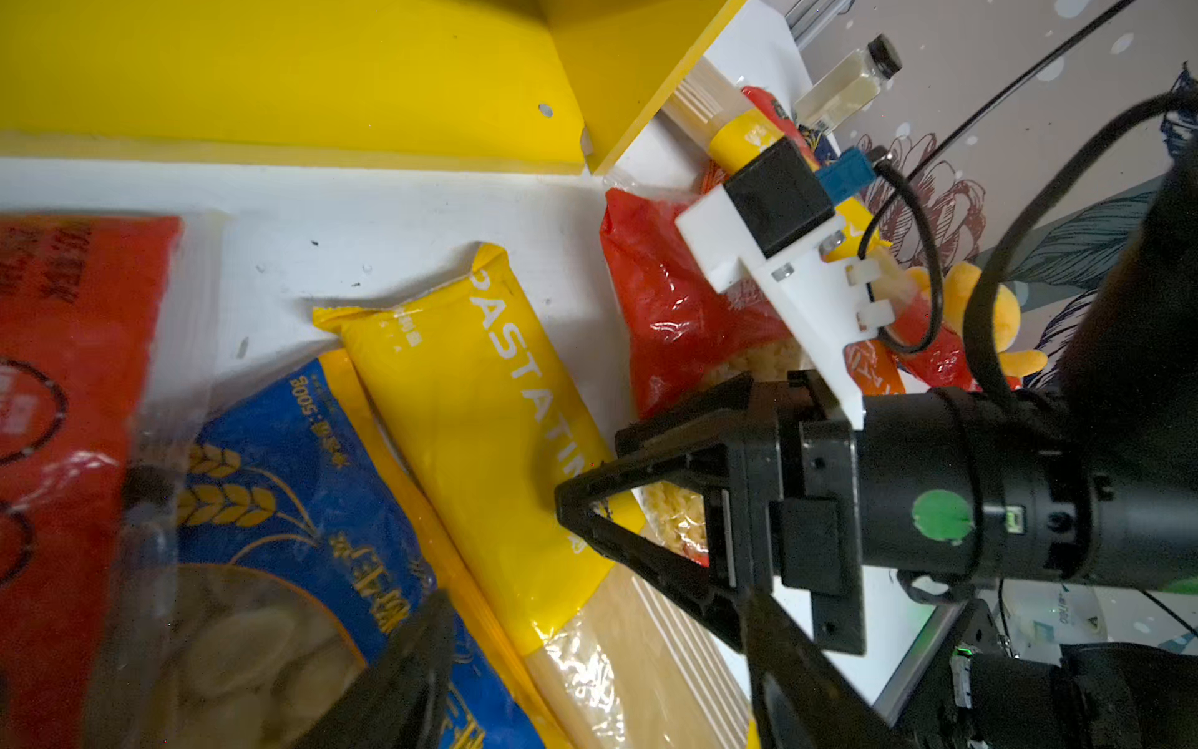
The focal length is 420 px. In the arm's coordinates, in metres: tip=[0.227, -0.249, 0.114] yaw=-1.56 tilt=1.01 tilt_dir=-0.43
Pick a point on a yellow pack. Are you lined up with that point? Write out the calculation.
Yellow pack: pixel (463, 372)
Spot straight below the gripper: (478, 586)
Error right in the picture: about -0.014 m
Error up in the picture: about 0.076 m
Picture right, in the arm's axes = (cos(yaw), sin(yaw)) = (cos(-1.56), sin(-1.56)) = (0.011, -1.000)
Picture up, in the arm's axes = (-sin(yaw), cos(yaw)) = (1.000, 0.011)
Move = error right * picture right + error up * picture up = -0.014 * (0.011, -1.000) + 0.076 * (1.000, 0.011) = (0.076, 0.015) m
Goal = tip + move = (0.227, -0.249) + (0.076, 0.015) = (0.303, -0.234) m
Length of the move = sqrt(0.076^2 + 0.015^2) = 0.077 m
Lined up (within 0.02 m)? 0.077 >= 0.02, so no
